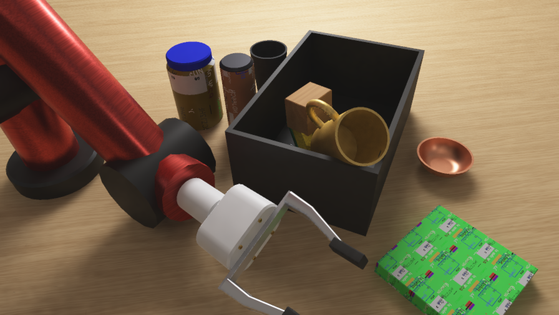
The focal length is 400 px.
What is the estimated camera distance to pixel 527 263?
47.7 cm

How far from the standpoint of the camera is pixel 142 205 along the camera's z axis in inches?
19.67

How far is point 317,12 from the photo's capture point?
1.037 metres

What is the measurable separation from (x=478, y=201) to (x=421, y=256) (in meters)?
0.152

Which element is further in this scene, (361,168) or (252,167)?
(252,167)

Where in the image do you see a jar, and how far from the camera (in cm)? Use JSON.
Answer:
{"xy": [194, 84], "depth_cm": 63.7}

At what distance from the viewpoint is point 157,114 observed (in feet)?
2.451

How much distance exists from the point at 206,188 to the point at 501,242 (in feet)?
1.267

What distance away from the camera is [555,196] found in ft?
1.892

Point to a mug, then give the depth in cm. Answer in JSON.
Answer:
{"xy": [352, 134], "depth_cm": 55.5}

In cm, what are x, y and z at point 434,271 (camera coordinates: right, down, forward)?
(18.3, 13.4, 47.3)

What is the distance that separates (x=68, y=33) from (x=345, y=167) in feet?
1.144

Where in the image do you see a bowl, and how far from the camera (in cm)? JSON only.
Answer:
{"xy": [445, 157], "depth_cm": 63.5}

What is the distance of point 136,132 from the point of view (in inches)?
19.25

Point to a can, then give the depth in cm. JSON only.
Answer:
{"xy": [237, 82], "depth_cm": 61.5}

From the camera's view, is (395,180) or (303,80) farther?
(303,80)

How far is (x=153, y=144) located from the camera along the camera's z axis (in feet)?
1.648

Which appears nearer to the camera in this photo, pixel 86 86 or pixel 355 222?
pixel 86 86

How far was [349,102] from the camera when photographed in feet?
2.461

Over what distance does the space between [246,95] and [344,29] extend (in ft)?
1.462

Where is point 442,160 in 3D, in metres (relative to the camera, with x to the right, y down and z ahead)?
(0.255, 0.005, 0.630)
